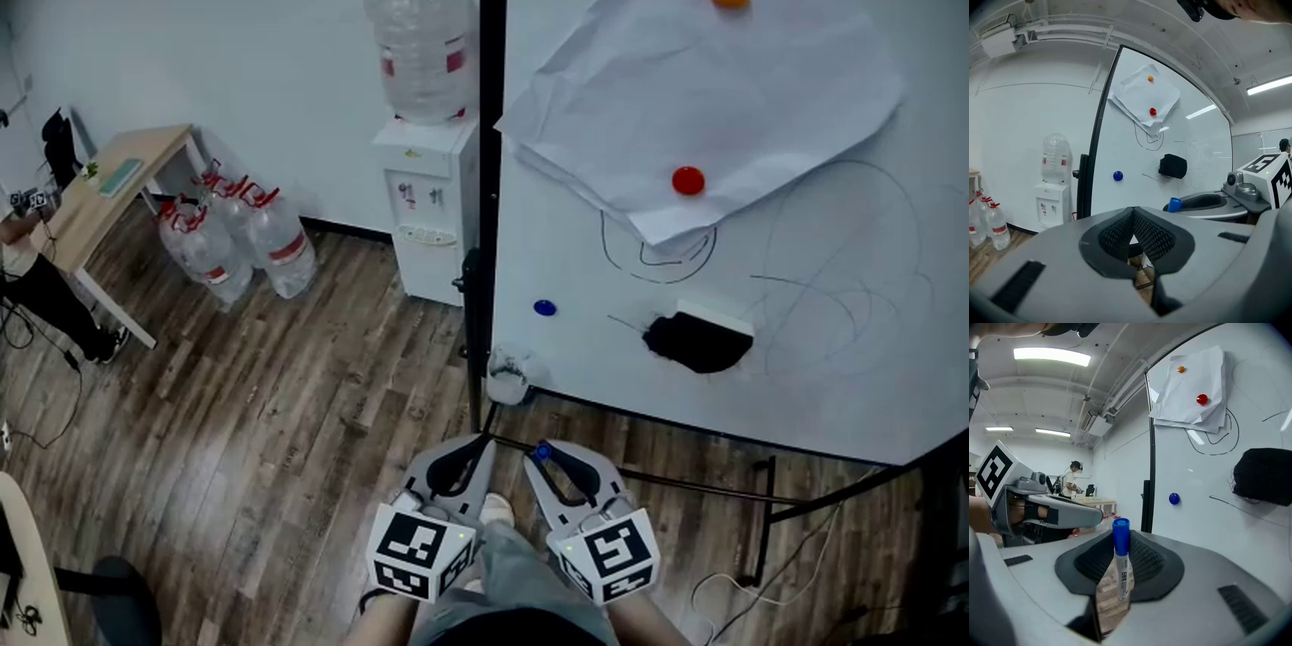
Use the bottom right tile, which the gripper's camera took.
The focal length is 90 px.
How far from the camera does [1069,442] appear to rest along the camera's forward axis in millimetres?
3698

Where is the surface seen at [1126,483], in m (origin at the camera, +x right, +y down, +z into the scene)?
(-0.090, -0.035, 2.112)

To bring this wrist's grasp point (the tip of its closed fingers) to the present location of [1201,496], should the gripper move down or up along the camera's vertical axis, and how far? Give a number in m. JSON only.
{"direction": "up", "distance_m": 0.027}

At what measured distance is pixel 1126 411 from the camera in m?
2.196

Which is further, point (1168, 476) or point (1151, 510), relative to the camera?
point (1151, 510)

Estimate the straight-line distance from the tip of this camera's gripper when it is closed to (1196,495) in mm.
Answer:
186

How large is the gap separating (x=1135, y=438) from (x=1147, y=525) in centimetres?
194.4

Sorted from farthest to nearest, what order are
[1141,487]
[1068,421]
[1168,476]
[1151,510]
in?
1. [1068,421]
2. [1141,487]
3. [1151,510]
4. [1168,476]

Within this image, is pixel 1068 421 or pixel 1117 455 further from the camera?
pixel 1068 421

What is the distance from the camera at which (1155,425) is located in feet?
0.949

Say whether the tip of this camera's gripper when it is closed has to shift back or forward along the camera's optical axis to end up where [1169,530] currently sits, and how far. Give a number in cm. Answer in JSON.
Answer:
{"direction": "forward", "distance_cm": 13.1}

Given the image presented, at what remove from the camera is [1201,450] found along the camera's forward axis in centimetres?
18.3

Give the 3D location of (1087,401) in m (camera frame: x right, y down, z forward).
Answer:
(-0.853, -1.760, 1.487)

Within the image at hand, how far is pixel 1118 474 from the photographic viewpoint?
7.880ft

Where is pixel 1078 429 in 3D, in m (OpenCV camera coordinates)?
(-1.901, -2.069, 2.939)

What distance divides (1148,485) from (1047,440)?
5140 millimetres

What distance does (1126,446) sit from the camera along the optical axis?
7.117ft

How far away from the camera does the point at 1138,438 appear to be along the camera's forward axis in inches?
71.23

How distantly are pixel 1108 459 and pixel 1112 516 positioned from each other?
181.8 centimetres

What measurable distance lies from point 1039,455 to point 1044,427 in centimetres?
132.4

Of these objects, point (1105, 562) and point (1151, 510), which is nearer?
point (1105, 562)

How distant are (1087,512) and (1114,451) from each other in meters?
2.752

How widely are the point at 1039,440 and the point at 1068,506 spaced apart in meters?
5.313

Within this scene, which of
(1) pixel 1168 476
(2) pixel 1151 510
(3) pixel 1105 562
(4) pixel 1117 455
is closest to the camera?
(3) pixel 1105 562

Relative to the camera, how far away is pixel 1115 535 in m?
0.097

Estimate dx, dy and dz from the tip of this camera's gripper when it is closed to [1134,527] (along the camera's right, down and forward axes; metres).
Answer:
(0.107, 0.797, 1.710)

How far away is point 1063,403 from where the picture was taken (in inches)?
74.75
